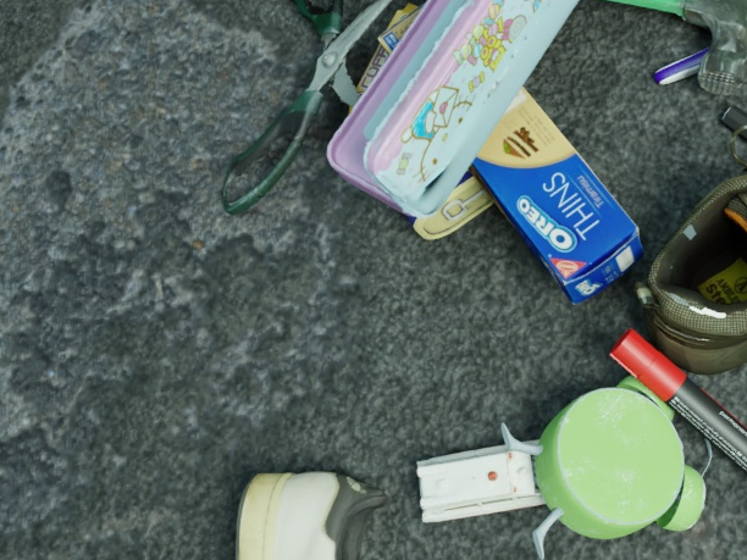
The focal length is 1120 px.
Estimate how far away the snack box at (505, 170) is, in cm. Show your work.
Endpoints: (378, 36), (591, 297)
Actual span: about 20.8 cm
Apparent span = sqrt((591 - 378)^2 + (297 - 36)^2) = 337 px
Depth = focal length * actual span / apparent span = 1120 * 20.8 / 337 = 69.1 cm
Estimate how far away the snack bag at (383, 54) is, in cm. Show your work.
Endpoints: (413, 3), (356, 89)
Actual span: about 7.5 cm
Apparent span = sqrt((413 - 356)^2 + (89 - 3)^2) = 103 px
Depth = focal length * actual span / apparent span = 1120 * 7.5 / 103 = 81.6 cm
